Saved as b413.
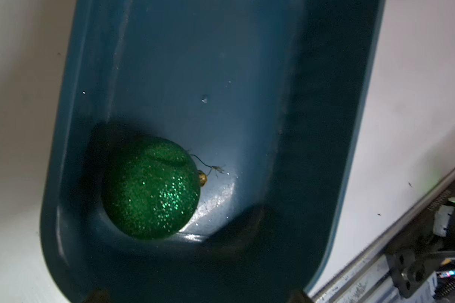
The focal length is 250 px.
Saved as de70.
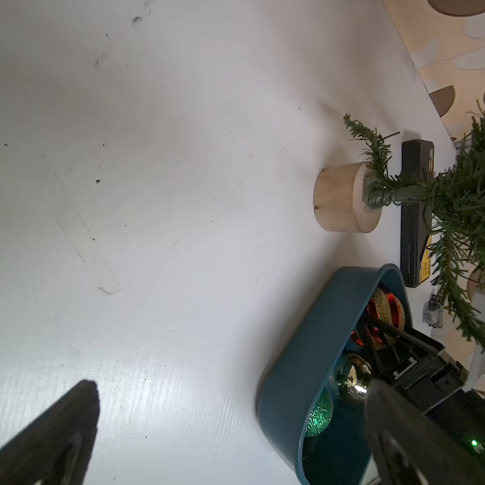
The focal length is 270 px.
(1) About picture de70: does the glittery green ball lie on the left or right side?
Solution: Right
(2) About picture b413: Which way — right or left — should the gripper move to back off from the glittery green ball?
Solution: Right
